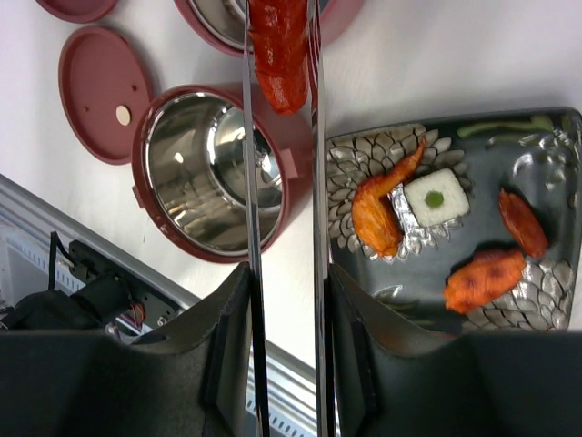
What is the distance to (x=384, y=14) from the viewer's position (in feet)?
0.876

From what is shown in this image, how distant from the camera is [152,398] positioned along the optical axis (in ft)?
0.168

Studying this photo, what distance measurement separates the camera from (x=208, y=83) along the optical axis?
34.6cm

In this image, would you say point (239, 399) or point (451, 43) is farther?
point (451, 43)

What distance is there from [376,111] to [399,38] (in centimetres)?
5.6

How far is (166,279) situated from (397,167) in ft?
1.163

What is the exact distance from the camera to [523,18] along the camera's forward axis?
23.7 cm

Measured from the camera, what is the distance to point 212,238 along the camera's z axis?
32.1cm

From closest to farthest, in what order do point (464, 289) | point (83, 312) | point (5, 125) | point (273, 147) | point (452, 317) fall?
point (273, 147) → point (464, 289) → point (452, 317) → point (83, 312) → point (5, 125)

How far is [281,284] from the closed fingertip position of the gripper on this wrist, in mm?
268

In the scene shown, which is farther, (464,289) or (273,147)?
(464,289)

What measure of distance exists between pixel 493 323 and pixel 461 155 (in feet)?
0.503

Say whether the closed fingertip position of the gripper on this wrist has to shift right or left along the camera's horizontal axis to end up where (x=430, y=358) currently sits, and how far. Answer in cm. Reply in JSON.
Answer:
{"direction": "right", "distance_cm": 1.8}

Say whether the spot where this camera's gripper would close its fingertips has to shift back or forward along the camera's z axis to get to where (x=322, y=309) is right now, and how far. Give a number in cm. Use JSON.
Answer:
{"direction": "back", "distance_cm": 1.8}

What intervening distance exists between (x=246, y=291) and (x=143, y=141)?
222 mm

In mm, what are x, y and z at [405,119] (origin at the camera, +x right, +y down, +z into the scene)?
(91, -84, 291)

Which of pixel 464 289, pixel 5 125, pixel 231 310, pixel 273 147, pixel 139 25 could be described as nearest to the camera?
pixel 231 310

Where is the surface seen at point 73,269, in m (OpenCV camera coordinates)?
(-0.347, 0.073, 0.552)

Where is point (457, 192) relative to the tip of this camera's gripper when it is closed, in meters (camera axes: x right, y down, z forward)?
(0.126, -0.042, 0.120)

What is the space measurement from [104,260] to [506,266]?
50.4 centimetres

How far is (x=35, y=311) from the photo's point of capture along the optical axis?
41.0 centimetres

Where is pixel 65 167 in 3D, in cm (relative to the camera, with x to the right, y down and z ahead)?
(-31.0, -7.4, 47.8)

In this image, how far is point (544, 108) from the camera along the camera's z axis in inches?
9.24

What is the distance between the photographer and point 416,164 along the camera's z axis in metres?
0.285

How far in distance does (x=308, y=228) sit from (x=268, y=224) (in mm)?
46

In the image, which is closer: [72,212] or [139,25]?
[139,25]

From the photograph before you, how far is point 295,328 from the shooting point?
43.1 centimetres
